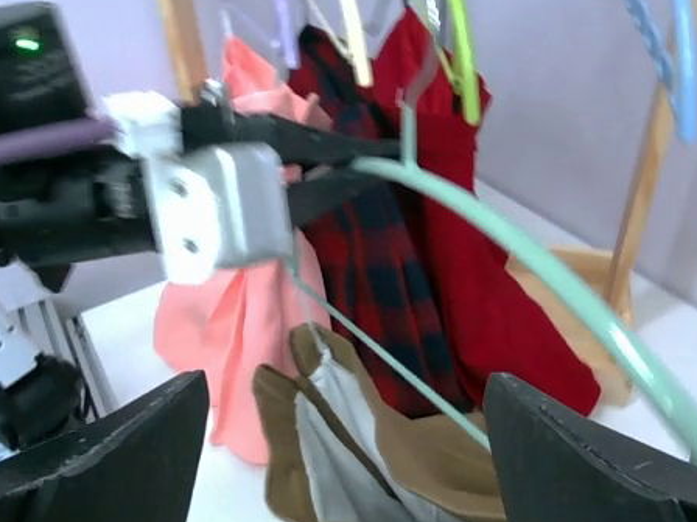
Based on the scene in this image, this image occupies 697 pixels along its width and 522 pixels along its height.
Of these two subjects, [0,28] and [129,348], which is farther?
[129,348]

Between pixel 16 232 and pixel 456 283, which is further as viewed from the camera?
pixel 456 283

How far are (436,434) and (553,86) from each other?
0.562m

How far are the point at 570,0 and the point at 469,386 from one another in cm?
53.5

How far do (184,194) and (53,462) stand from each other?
0.121 m

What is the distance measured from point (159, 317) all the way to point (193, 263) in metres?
0.637

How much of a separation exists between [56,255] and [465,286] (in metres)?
0.418

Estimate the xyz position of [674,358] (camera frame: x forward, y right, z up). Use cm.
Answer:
(74.0, 40.1, -12.1)

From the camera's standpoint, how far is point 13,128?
0.248 m

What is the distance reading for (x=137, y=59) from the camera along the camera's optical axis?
807mm

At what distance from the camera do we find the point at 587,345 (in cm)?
75.4

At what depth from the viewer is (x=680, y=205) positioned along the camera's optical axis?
2.582 ft

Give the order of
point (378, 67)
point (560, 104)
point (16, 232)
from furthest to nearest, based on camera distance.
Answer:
point (560, 104), point (378, 67), point (16, 232)

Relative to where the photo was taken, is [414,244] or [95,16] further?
[95,16]

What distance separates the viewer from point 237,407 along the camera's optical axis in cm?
64.6

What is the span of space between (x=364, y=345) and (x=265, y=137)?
40.8cm

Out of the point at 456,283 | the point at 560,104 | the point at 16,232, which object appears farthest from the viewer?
the point at 560,104

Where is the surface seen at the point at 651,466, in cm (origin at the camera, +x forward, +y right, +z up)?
(8.6, 4.4, -3.0)

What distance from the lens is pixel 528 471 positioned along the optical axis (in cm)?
11.4

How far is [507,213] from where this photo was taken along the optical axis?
3.347 feet

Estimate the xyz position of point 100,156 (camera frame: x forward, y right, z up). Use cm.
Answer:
(27.7, -11.4, 4.7)

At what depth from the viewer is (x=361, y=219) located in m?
0.589

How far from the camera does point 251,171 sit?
201mm
